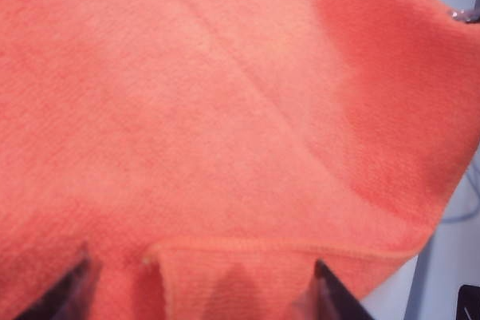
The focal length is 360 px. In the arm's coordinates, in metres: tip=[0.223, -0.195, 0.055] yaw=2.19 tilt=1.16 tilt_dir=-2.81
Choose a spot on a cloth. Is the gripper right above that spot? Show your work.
Cloth: pixel (223, 112)
Spot straight below the gripper: (150, 290)
Offset right in the picture ≈ 0.021 m
Offset up in the picture ≈ 0.076 m
Picture right, in the arm's axes = (cos(yaw), sin(yaw)) = (cos(2.19), sin(2.19)) = (-0.580, 0.814)
Picture up, in the arm's axes = (-sin(yaw), cos(yaw)) = (-0.814, -0.580)
Move = offset right × picture right + offset up × picture up = 0.021 × (-0.580, 0.814) + 0.076 × (-0.814, -0.580) = (-0.074, -0.027) m
Goal = tip + move = (0.223, -0.195) + (-0.074, -0.027) = (0.149, -0.222) m
Length of the move = √((-0.074)² + (-0.027)²) = 0.079 m
Lined up (within 0.02 m)? 0.079 ≥ 0.02, so no
